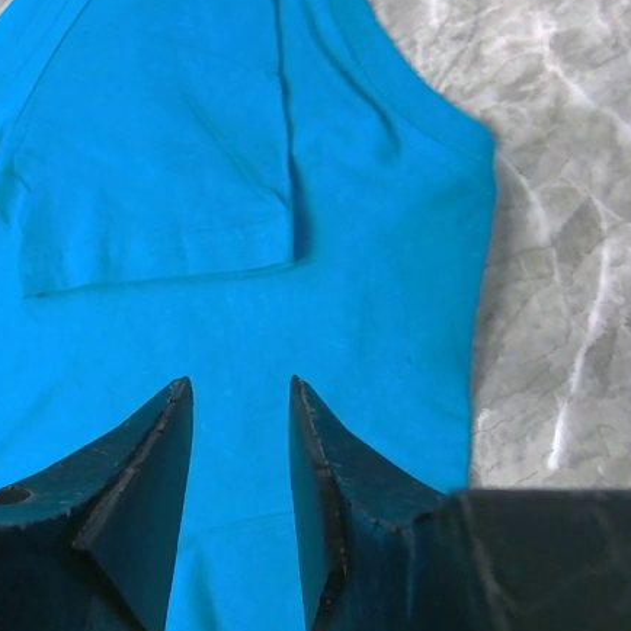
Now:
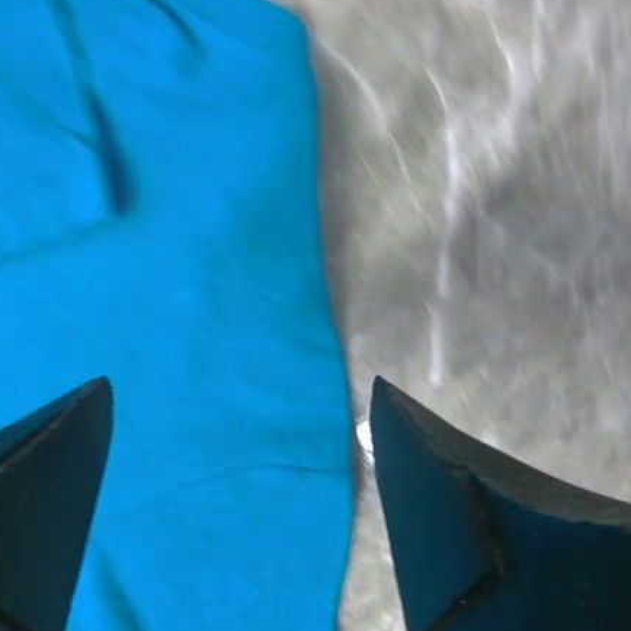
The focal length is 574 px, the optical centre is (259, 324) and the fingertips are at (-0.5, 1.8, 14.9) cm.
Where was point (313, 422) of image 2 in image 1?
[430, 479]
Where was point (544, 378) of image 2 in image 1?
out of view
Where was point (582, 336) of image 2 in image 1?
out of view
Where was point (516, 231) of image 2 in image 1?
out of view
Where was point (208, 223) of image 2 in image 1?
[371, 285]
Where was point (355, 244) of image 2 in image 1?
[500, 331]
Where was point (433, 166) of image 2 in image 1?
[585, 278]
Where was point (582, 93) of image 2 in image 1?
out of view
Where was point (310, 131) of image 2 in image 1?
[482, 227]
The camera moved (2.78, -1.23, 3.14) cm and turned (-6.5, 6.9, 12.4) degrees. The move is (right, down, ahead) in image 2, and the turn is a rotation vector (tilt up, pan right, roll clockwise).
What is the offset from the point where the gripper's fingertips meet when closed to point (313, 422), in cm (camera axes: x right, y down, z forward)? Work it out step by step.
Match in image 1: (430, 479)
Lens distortion: small
Corrected for the turn = (430, 479) rotated by (6.5, -6.9, -12.4) degrees = (376, 377)
Shift in x = 376 − 313 = 63 px
Pixels from centre = 376 − 259 = 117 px
Depth = (focal length × move right − pixels from centre × move ahead) / shift = (574 × 2.78 − 117 × 3.14) / 63 = (1595.72 − 367.38) / 63 = 1228.34 / 63 = 19.5 cm
Right of the camera = (x − centre x) × depth / focal length = (313 − 259) × 19.5 / 574 = 1.8 cm
Down from the camera = (y − centre y) × depth / focal length = (422 − 324) × 19.5 / 574 = 3.3 cm
From the fingertips = (right, down, depth) − fingertips = (1.8, 3.3, 19.5) − (-0.5, 1.8, 14.9) = (2.3, 1.5, 4.6) cm
Between the fingers? no
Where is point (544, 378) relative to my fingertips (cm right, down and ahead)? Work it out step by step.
Match in image 1: out of view, so can't triangulate
Depth ≈ 17.6 cm
Right of the camera = (x − centre x) × depth / focal length = (544 − 259) × 17.6 / 574 = 8.7 cm
Down from the camera = (y − centre y) × depth / focal length = (378 − 324) × 17.6 / 574 = 1.7 cm
From the fingertips = (right, down, depth) − fingertips = (8.7, 1.7, 17.6) − (-0.5, 1.8, 14.9) = (9.2, -0.1, 2.7) cm
Between the fingers? no
